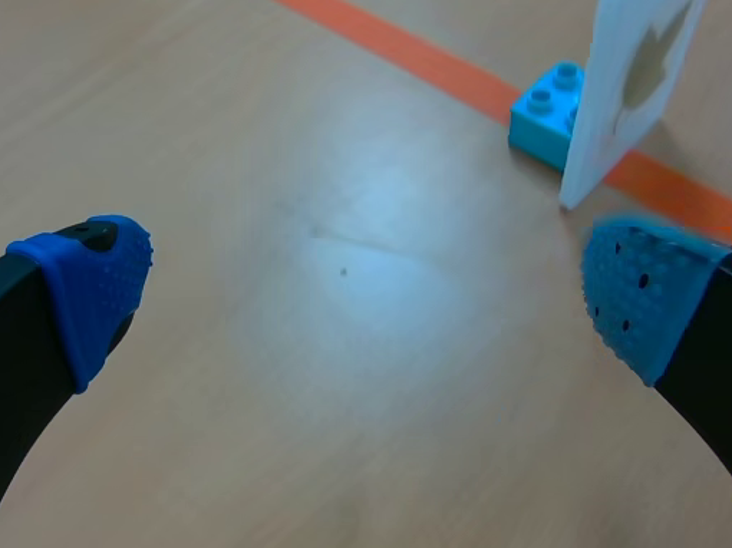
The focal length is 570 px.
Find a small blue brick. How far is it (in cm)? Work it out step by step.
Position in the image: (547, 114)
Endpoints: (533, 156), (553, 67)
Size in the image = √((553 - 533)² + (156 - 67)²) = 91 px
Actual size ≈ 3.6 cm
Depth = focal length · actual size / size in the image = 570 · 3.6 / 91 = 22.5 cm
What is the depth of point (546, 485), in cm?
15.9
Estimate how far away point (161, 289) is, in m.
0.215
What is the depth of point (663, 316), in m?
0.089
